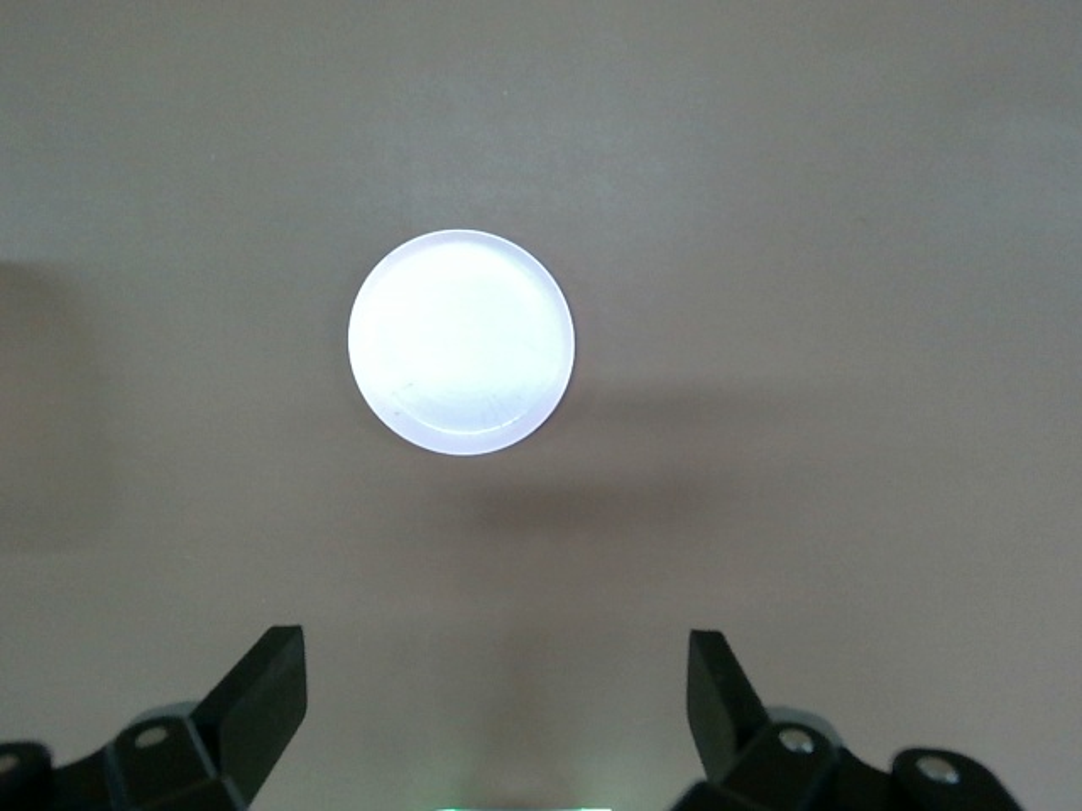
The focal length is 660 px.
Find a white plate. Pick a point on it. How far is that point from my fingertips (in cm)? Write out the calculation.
Where the fingertips would meet: at (502, 646), depth ≈ 16.4 cm
White plate: at (460, 343), depth ≈ 55.0 cm
Forward = object depth − fingertip depth = 55.0 − 16.4 = 38.6 cm
Right of the fingertips ≈ -6.0 cm
Down from the fingertips ≈ -11.4 cm
Straight-line distance = √(forward² + right² + down²) = √(38.6² + (-6.0)² + (-11.4)²) = 40.7 cm
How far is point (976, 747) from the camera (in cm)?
62.1
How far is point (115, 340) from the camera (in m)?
0.554
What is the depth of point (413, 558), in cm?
59.2
